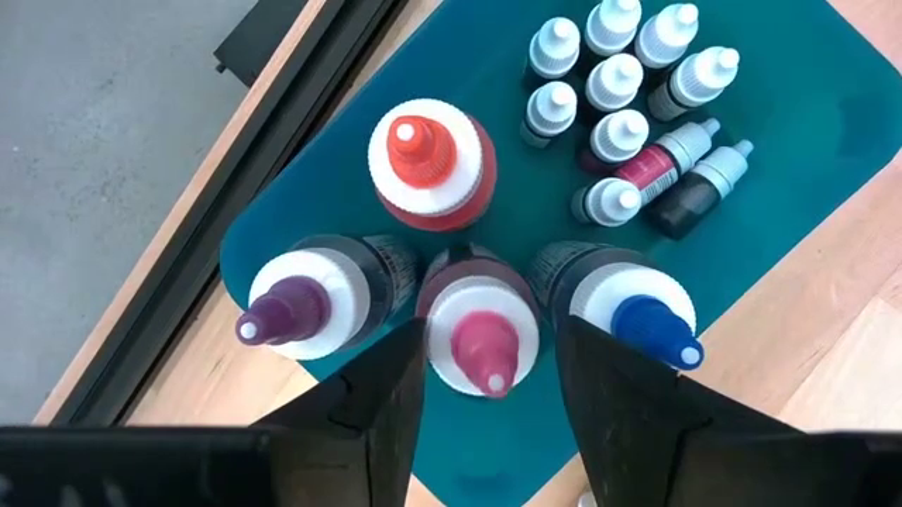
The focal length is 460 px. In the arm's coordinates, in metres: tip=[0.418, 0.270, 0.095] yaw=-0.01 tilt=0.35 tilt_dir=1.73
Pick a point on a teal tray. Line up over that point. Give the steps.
Teal tray: pixel (832, 155)
Spot straight below the gripper: (497, 337)
Offset right in the picture ≈ 0.108 m
Offset up in the picture ≈ 0.051 m
Picture right, in the arm's axes = (cos(yaw), sin(yaw)) = (cos(-0.01), sin(-0.01)) = (1.000, -0.010)
Picture up, in the arm's axes = (-sin(yaw), cos(yaw)) = (0.010, 1.000)
Move = offset right × picture right + offset up × picture up = 0.108 × (1.000, -0.010) + 0.051 × (0.010, 1.000) = (0.109, 0.050) m
Goal = tip + move = (0.418, 0.270) + (0.109, 0.050) = (0.527, 0.320) m
Distance to move = √(0.109² + 0.050²) = 0.120 m
Lined up already (within 0.02 m)? 0.120 ≥ 0.02, so no
